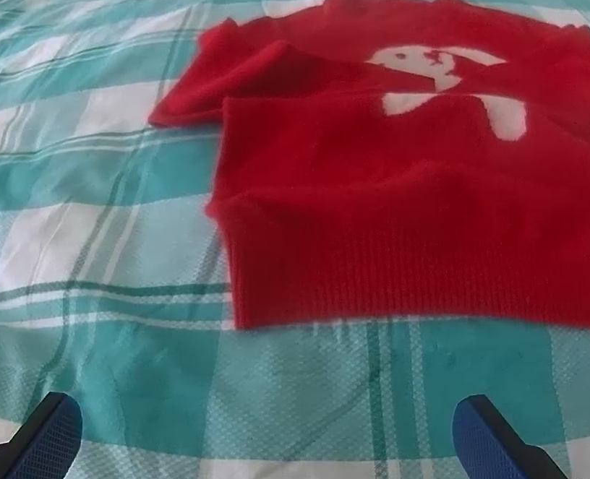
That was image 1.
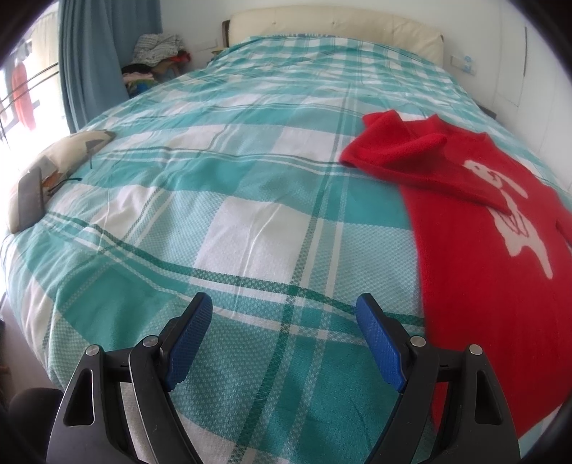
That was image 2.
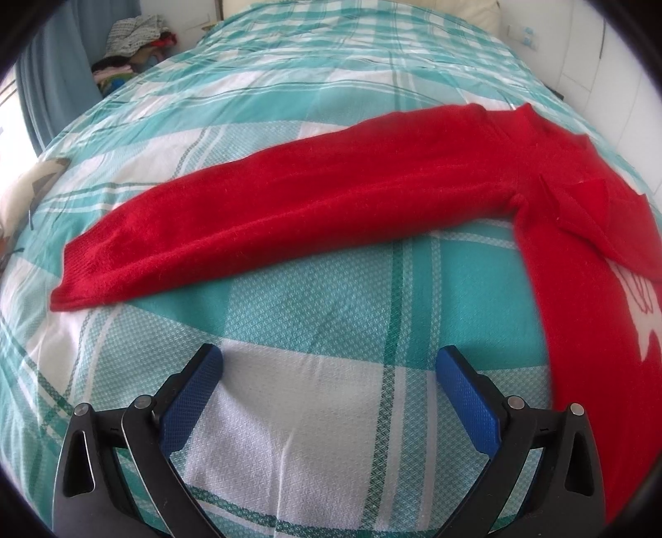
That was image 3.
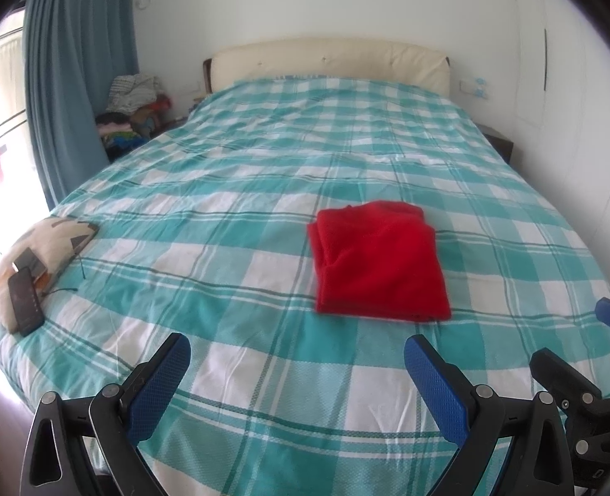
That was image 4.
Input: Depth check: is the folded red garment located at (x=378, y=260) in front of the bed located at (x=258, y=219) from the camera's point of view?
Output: Yes
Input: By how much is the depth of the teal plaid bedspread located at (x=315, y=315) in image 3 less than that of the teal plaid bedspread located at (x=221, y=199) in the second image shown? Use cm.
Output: 9.3 cm
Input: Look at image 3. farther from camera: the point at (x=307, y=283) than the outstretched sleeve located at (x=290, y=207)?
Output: No
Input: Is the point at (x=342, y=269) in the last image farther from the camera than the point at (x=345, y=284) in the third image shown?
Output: Yes
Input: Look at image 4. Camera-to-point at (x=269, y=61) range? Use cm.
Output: Around 135.3 cm
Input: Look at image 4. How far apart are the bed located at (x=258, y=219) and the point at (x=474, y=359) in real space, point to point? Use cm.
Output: Around 41.8 cm
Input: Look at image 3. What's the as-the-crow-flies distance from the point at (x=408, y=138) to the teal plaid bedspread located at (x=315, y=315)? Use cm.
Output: Around 15.0 cm
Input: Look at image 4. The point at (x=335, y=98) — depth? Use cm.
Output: Around 124.5 cm
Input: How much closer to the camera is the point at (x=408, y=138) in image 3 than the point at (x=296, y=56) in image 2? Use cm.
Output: 85.1 cm
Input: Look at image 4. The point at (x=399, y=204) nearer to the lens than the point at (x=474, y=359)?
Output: No
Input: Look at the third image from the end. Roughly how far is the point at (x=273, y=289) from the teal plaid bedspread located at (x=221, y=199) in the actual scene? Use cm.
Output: Around 10.4 cm
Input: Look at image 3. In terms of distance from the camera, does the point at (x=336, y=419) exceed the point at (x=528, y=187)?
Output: No
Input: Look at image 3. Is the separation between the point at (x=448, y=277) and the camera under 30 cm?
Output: Yes
